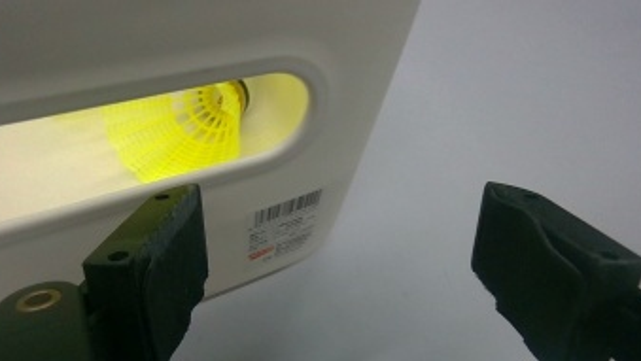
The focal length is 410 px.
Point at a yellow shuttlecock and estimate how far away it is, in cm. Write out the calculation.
Pixel: (171, 131)
Endpoints: (115, 146), (239, 121)
Span in the image = √((239 - 115)² + (146 - 121)²) = 126 px
Physical span ≈ 6.7 cm
Depth = focal length · physical span / span in the image = 410 · 6.7 / 126 = 21.8 cm
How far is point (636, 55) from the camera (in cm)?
37.7
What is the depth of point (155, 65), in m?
0.078
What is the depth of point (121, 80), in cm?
7.7
